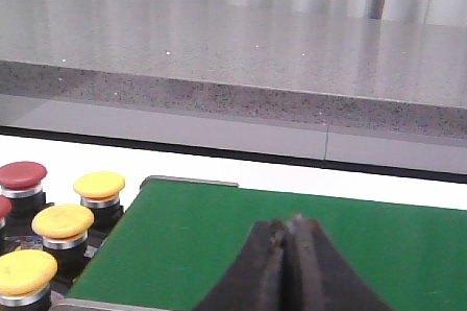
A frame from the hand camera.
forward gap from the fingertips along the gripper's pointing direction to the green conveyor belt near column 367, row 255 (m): 0.20
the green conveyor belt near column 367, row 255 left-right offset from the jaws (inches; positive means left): -2
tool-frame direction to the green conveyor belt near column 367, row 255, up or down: down
